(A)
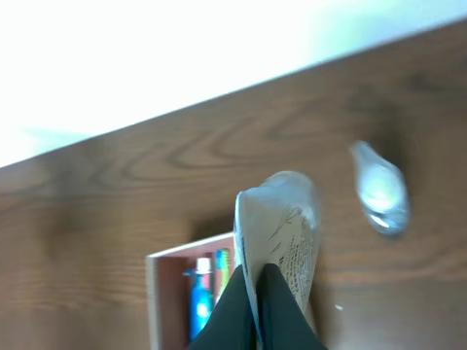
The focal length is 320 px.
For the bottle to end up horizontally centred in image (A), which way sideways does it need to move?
left
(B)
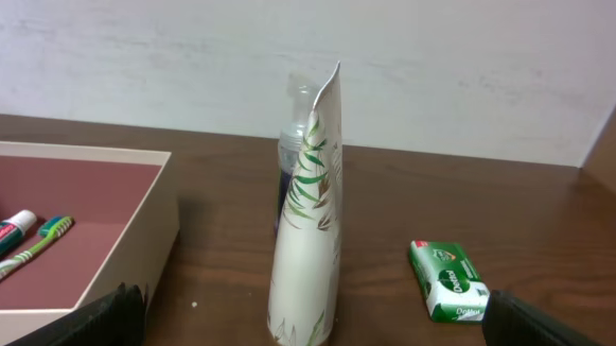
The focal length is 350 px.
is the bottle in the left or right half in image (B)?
left
